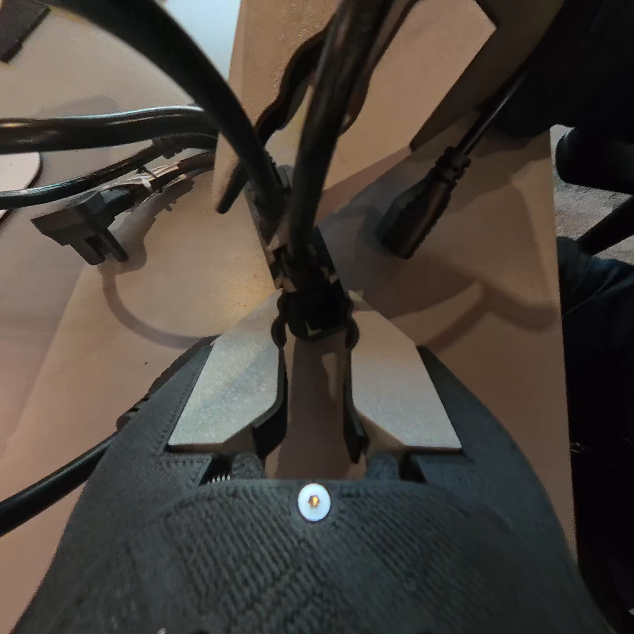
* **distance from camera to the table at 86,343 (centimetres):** 18
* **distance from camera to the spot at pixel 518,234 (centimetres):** 20
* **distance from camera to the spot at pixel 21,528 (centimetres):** 15
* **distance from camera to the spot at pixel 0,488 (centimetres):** 15
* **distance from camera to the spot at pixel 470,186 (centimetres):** 21
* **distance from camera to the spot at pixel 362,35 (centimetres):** 5
